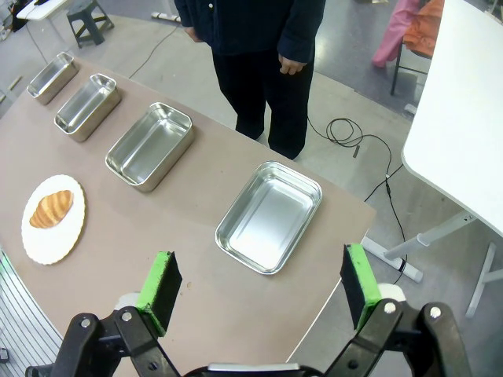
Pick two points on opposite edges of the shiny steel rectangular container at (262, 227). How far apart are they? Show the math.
Real size: about 18.7 cm
Edges: (241, 261), (297, 172)
Size in the image = sqrt((297 - 241)^2 + (261 - 172)^2) = 105 px
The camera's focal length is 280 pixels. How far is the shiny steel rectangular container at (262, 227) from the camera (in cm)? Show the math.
Depth = focal length * real size / size in the image = 280 * 18.7 / 105 = 49.9 cm
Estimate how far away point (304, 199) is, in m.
0.533
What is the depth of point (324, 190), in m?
0.541
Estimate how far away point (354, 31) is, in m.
2.017
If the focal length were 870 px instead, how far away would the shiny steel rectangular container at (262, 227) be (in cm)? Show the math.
Depth = focal length * real size / size in the image = 870 * 18.7 / 105 = 154.9 cm
